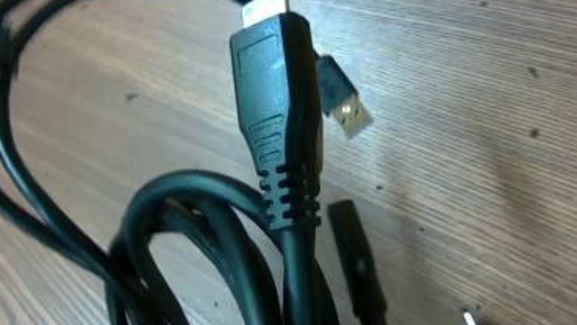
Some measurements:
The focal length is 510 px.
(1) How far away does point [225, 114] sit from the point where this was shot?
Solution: approximately 36.1 centimeters
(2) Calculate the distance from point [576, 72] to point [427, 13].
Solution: approximately 8.8 centimeters
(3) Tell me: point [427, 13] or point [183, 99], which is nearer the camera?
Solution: point [427, 13]
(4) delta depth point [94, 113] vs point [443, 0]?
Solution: approximately 13.9 centimeters
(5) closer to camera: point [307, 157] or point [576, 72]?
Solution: point [307, 157]
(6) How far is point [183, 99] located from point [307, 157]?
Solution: approximately 30.7 centimeters
